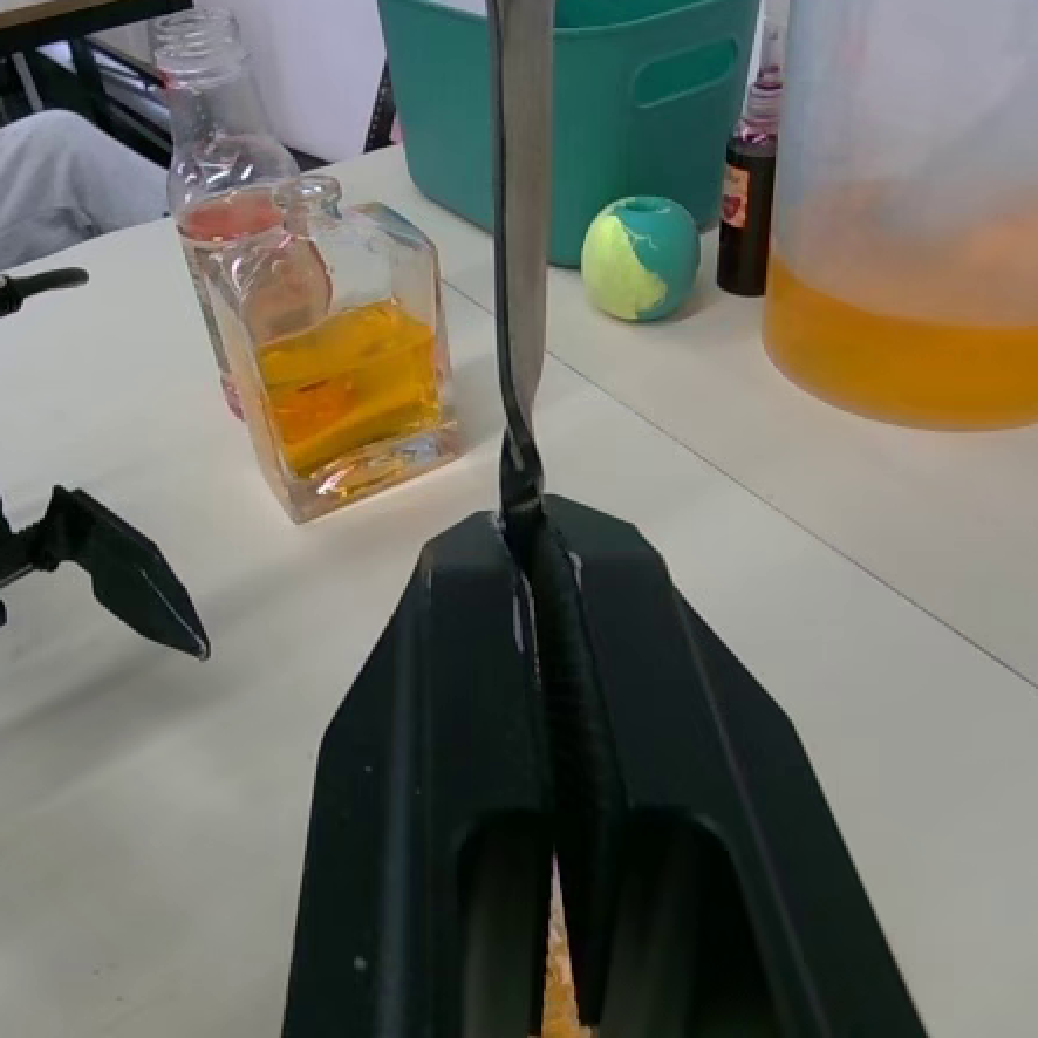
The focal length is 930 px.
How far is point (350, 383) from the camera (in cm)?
38.9
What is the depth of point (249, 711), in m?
0.335
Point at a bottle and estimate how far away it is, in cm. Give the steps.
Position in the image: (326, 298)
Opposite edges: (296, 181), (383, 487)
Apparent size = √((383 − 296)² + (487 − 181)²) = 318 px
Real size ≈ 13.8 cm
Depth = focal length × real size ÷ apparent size = 930 × 13.8 ÷ 318 = 40.4 cm
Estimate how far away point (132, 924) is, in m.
0.277
